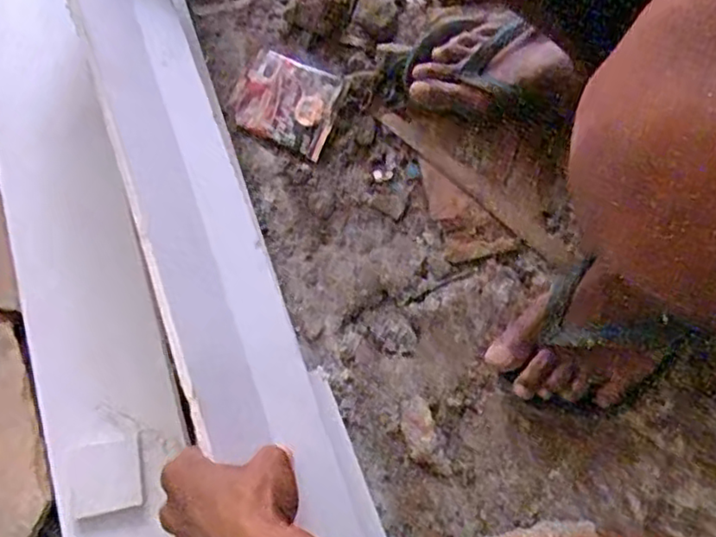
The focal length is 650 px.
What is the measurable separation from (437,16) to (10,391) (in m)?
0.528

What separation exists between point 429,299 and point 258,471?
0.873ft

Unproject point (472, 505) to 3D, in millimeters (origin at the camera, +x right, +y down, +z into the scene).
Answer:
(94, 194, 534)

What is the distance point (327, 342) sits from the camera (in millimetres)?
582

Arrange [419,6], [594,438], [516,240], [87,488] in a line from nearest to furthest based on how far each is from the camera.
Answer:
[87,488] → [594,438] → [516,240] → [419,6]

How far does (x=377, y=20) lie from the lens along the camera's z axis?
679mm

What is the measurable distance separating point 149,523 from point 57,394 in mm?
128

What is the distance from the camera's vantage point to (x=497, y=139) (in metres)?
0.623

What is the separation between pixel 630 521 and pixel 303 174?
0.415 metres

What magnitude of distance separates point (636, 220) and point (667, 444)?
193mm

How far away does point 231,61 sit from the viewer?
0.659 metres

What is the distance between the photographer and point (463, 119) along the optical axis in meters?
0.631

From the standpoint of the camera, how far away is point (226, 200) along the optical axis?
21.09 inches

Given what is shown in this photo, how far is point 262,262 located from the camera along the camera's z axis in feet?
1.764

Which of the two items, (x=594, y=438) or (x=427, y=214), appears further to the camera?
(x=427, y=214)

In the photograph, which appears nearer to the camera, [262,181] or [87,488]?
[87,488]

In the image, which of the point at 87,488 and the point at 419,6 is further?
the point at 419,6

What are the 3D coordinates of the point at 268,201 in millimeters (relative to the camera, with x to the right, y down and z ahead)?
(-85, -63, 620)

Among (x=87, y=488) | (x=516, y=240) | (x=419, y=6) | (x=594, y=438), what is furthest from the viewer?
(x=419, y=6)

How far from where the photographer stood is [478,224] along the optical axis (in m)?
0.615

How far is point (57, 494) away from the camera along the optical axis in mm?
487

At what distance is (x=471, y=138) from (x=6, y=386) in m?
0.454

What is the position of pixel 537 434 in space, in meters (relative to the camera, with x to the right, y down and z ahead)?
(0.152, 0.141, 0.550)
